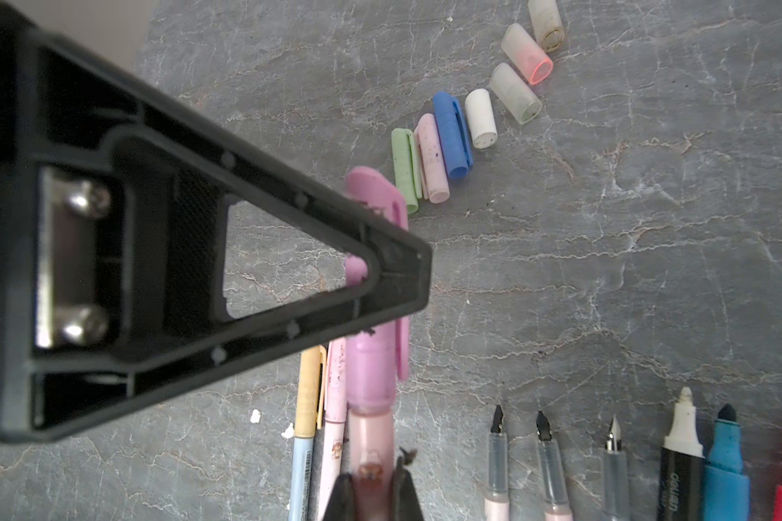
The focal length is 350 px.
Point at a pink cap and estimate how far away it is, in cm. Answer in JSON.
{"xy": [521, 48], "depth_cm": 21.9}
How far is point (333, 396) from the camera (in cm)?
21.5
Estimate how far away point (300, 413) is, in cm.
22.1
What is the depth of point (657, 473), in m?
0.163
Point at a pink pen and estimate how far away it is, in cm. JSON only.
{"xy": [336, 406], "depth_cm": 21.3}
